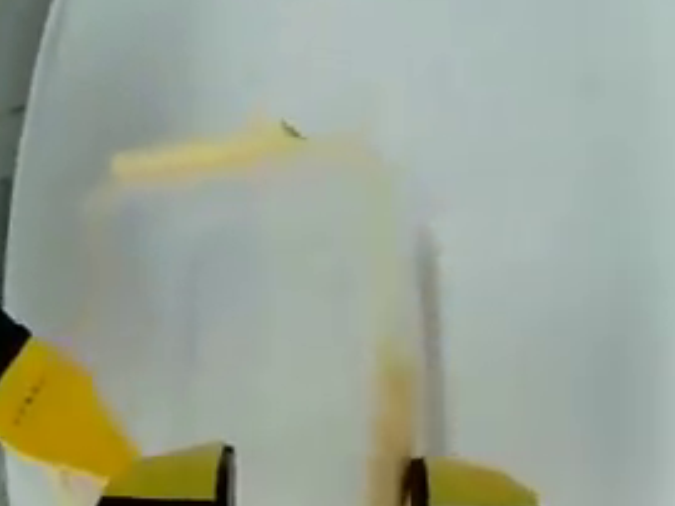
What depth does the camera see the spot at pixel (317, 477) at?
Around 19.5cm.
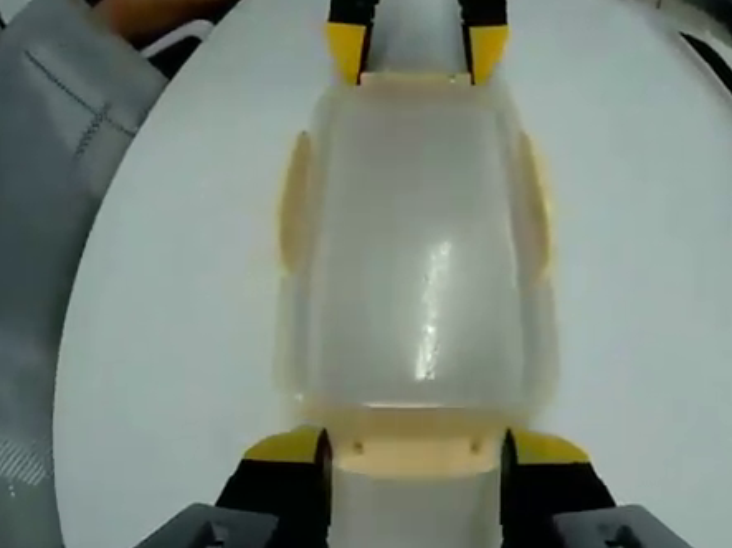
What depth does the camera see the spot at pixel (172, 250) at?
Around 16.6cm.
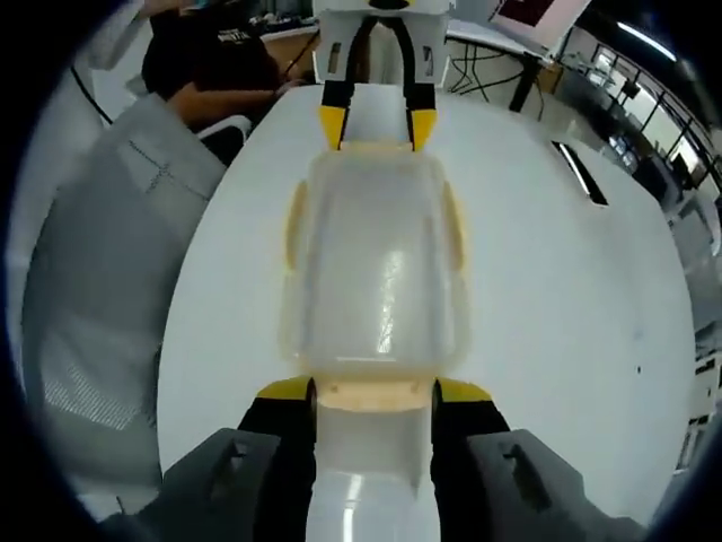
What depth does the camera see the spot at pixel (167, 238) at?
Around 19.9cm.
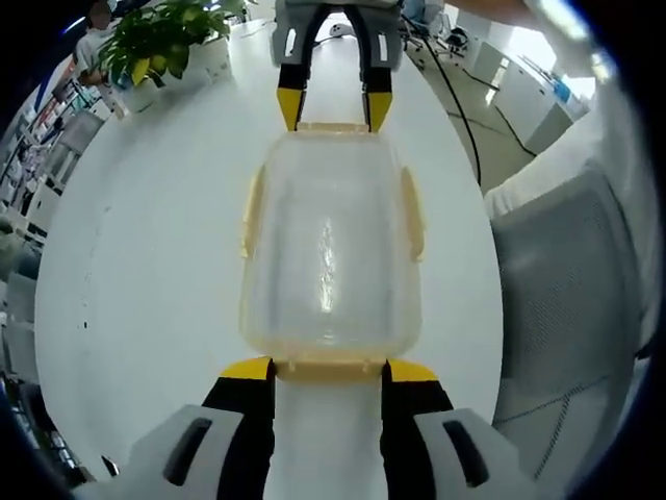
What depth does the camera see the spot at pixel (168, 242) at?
Around 21.4cm.
